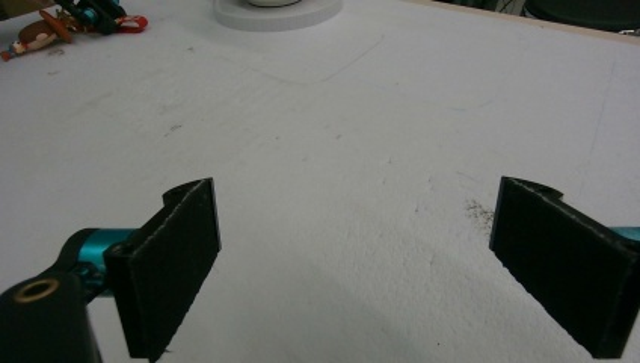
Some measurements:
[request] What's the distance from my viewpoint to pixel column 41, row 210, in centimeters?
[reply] Estimated at 19.7 centimeters.
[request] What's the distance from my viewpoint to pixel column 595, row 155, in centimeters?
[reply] Estimated at 21.2 centimeters.
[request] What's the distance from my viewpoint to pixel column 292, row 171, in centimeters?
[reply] Estimated at 21.2 centimeters.
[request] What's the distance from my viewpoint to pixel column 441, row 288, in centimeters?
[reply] Estimated at 15.3 centimeters.
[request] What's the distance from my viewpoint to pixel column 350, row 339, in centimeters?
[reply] Estimated at 13.8 centimeters.
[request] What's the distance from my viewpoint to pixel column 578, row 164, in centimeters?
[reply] Estimated at 20.6 centimeters.
